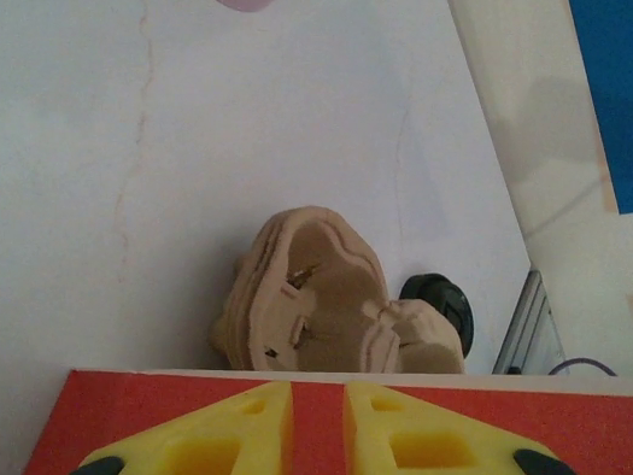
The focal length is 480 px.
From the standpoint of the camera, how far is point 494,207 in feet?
2.086

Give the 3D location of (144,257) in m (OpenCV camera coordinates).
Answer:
(-0.085, 0.010, 0.234)

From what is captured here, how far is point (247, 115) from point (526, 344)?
1.765 ft

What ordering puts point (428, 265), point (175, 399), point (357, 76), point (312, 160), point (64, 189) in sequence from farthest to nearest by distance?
point (428, 265)
point (357, 76)
point (312, 160)
point (64, 189)
point (175, 399)

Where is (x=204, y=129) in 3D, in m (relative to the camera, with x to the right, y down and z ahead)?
(-0.065, -0.063, 0.274)

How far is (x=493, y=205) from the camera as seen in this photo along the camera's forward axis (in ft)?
2.078

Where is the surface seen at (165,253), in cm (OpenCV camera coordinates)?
(-7.8, 0.8, 24.4)

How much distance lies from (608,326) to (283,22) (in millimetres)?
692

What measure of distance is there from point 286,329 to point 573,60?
0.553 meters

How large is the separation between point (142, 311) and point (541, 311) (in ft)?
2.218

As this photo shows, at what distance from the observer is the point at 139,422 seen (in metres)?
0.163

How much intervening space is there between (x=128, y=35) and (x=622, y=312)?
0.772m

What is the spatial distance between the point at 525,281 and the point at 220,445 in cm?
73.9

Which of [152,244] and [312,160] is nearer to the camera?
[152,244]

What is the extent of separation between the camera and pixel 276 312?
0.910 feet

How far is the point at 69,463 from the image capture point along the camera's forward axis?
0.172m

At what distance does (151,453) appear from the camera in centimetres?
6.4

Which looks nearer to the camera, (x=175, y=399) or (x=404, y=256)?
(x=175, y=399)

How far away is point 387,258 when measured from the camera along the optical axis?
410 mm

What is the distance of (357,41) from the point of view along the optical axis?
0.421 m

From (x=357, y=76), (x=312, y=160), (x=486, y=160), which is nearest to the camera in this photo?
(x=312, y=160)

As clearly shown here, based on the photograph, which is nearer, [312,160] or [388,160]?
[312,160]

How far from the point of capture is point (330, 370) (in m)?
0.269
